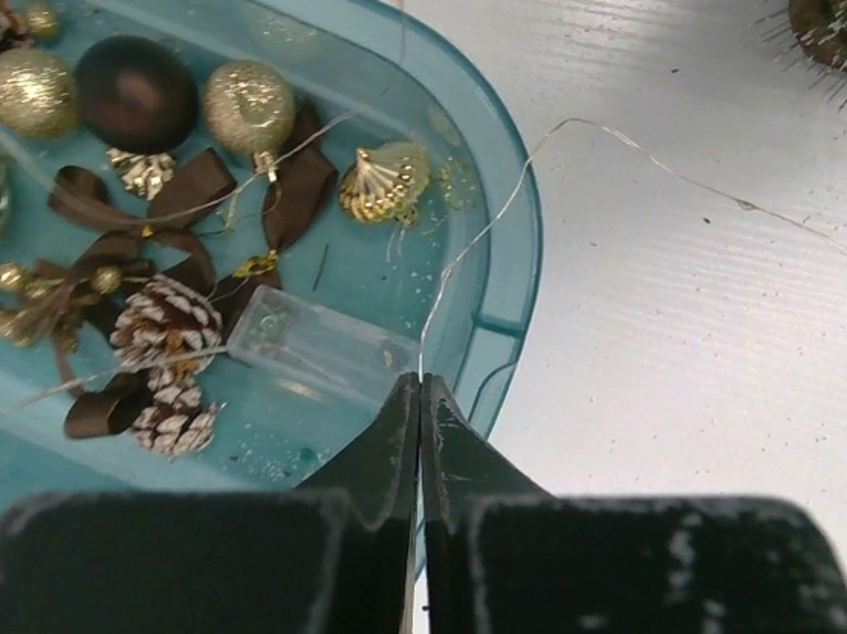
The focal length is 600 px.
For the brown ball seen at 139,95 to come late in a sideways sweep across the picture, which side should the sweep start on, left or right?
right
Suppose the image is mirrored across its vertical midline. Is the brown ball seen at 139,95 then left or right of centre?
right
